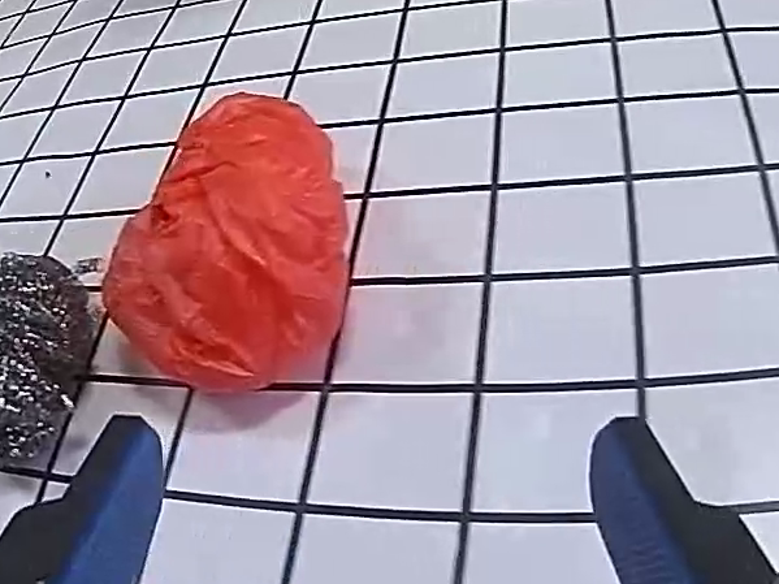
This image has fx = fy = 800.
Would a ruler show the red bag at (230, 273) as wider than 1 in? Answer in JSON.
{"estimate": true}
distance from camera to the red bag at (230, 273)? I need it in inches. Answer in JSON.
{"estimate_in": 8.6}
